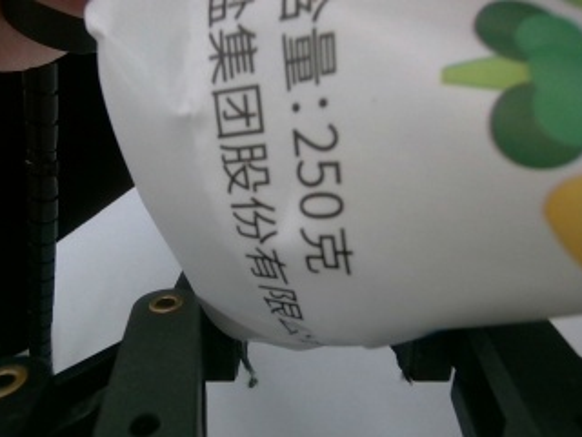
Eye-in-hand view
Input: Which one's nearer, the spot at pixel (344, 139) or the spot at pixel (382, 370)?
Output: the spot at pixel (344, 139)
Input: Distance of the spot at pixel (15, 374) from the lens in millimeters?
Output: approximately 60 mm
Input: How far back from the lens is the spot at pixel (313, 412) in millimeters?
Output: approximately 178 mm
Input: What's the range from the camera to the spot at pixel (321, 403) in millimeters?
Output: approximately 179 mm
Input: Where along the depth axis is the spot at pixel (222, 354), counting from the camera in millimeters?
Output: approximately 79 mm
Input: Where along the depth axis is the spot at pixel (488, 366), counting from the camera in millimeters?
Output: approximately 63 mm
